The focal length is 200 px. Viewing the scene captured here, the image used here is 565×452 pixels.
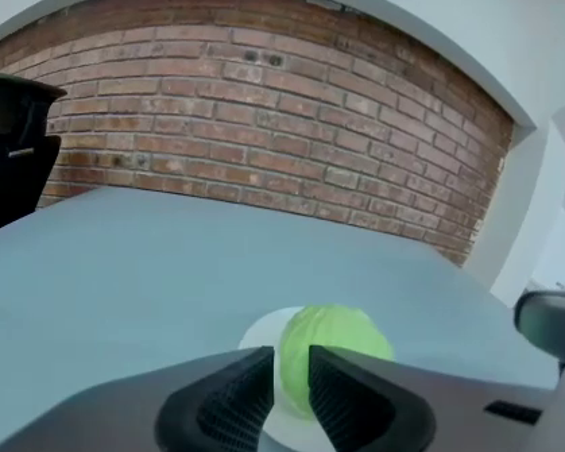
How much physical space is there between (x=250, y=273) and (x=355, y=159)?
50.5 centimetres

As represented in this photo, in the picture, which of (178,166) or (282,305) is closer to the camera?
(282,305)

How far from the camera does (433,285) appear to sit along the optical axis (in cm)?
36.3

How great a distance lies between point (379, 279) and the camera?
34.3 cm

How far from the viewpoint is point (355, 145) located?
23.27 inches

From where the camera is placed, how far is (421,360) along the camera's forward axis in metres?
0.170

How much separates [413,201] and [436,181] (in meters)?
0.123

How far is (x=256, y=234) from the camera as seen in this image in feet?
1.400

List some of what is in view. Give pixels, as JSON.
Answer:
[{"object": "green vegetable", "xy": [328, 339]}]

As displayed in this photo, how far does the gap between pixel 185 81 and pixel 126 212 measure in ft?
1.320

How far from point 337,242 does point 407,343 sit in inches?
12.19

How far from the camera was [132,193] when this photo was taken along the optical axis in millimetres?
530

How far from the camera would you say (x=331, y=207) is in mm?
649

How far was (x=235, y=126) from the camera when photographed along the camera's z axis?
555mm

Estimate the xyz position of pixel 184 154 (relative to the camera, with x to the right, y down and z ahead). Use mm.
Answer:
(-291, -217, 567)

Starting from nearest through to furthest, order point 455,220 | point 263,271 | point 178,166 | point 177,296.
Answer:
point 177,296 → point 263,271 → point 178,166 → point 455,220

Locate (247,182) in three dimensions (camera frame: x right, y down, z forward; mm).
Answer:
(-106, -131, 609)

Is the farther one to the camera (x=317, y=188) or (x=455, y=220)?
(x=455, y=220)
